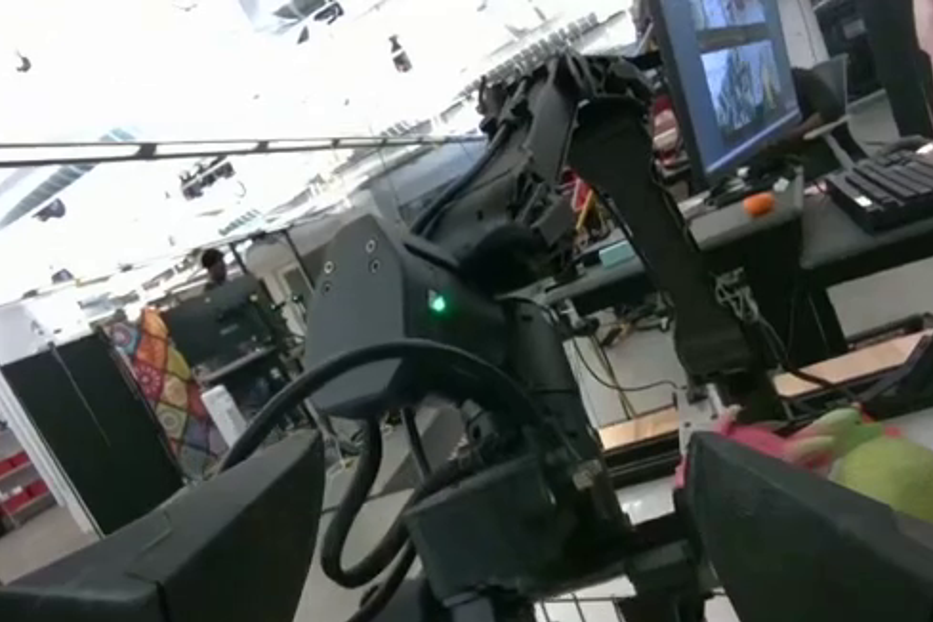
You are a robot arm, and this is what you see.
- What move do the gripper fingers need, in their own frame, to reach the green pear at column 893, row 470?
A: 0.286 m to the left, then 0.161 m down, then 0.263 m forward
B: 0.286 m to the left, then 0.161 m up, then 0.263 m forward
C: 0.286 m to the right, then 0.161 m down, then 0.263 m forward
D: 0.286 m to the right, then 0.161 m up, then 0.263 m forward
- C
